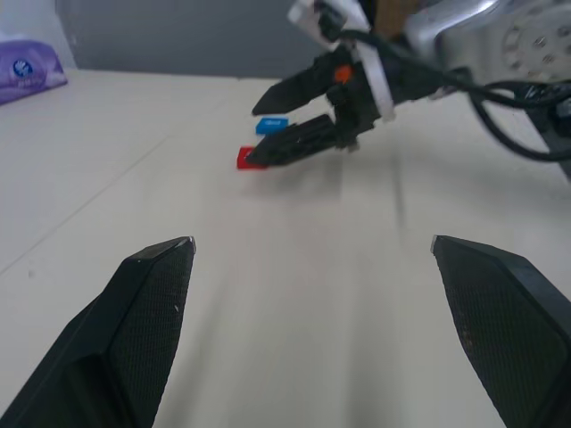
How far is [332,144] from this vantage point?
0.280 m

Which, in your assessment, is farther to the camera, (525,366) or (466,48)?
(466,48)

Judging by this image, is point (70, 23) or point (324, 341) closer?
point (324, 341)

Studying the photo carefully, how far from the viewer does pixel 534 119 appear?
39.5 cm

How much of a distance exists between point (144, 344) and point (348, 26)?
8.65 inches

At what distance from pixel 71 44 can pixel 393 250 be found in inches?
35.53

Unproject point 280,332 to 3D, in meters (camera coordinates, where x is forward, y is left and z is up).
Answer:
(0.203, 0.004, -0.067)

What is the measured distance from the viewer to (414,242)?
25.8 centimetres

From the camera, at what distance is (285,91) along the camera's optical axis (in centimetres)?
30.6

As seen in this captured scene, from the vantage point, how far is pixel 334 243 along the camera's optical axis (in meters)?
0.261

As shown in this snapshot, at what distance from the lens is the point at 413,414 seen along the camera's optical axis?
163 mm

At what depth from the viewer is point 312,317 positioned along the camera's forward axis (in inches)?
8.26

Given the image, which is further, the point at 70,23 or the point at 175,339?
the point at 70,23

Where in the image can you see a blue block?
(270,126)

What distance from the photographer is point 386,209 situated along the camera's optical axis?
0.955ft

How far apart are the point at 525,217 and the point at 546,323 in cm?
26.2

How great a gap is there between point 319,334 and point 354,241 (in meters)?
0.085

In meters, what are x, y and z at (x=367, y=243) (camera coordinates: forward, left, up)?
(0.259, -0.059, -0.020)
